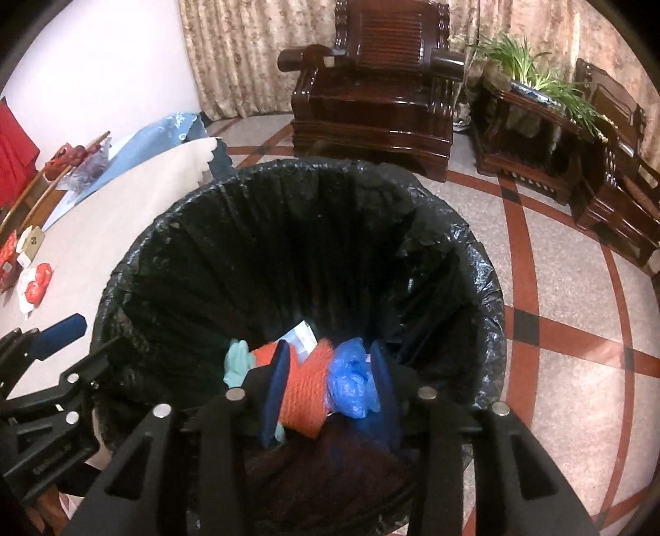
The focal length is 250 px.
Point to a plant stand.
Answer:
[532,124]

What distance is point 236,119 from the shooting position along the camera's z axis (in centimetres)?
193.6

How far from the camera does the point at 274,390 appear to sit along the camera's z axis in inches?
3.49

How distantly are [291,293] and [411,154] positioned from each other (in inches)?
38.29

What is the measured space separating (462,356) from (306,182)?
211 mm

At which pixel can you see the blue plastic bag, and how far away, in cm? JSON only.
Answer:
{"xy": [351, 379], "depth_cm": 28.4}

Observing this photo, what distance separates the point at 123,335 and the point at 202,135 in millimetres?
1079

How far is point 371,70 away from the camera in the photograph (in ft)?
3.693

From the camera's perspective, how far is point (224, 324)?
331mm

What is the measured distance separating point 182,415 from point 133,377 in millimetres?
166

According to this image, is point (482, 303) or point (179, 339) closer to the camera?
point (482, 303)

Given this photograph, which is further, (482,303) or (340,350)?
(340,350)

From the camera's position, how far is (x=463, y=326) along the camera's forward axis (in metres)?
0.150

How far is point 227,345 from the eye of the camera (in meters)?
0.338

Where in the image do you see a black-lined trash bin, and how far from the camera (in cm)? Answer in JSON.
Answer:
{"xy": [482, 271], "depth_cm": 14.9}

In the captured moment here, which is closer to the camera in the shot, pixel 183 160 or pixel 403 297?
pixel 403 297

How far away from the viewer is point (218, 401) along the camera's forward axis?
0.070 m

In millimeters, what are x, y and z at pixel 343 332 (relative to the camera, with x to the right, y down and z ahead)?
(19, 76, 371)

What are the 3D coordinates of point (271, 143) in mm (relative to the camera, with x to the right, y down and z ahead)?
(-384, -893, 1444)

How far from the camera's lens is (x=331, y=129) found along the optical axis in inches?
41.64

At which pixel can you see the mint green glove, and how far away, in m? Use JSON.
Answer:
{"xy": [237, 362], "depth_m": 0.320}
